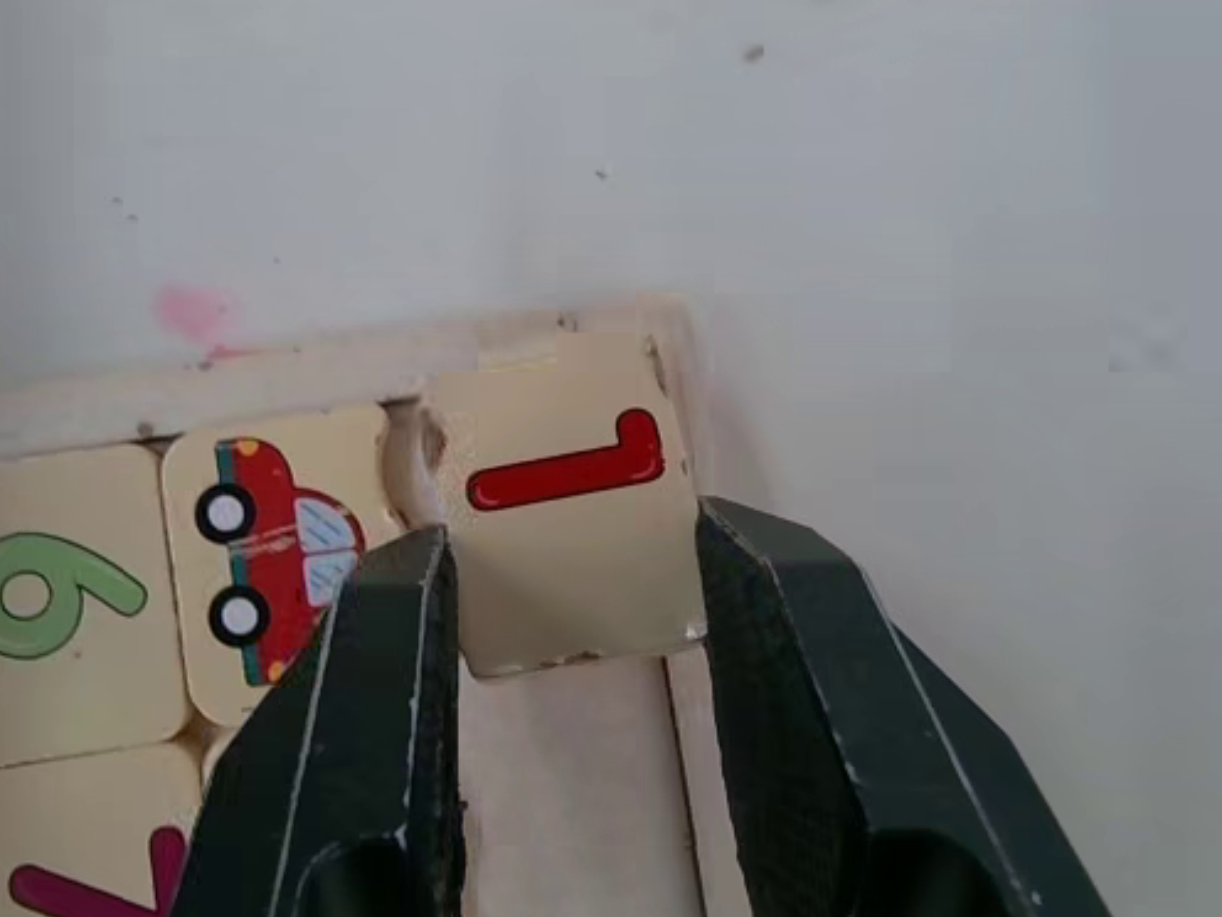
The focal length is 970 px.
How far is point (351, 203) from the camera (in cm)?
11.8
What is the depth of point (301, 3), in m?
0.119
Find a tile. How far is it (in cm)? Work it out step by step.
Location: (48, 546)
Edge pixels: (36, 459), (74, 752)
Size in pixels = sqrt((74 - 36)**2 + (752 - 459)**2) = 295 px
True size ~ 3.5 cm
Depth = focal length * true size / size in pixels = 970 * 3.5 / 295 = 11.5 cm
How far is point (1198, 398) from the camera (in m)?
0.115
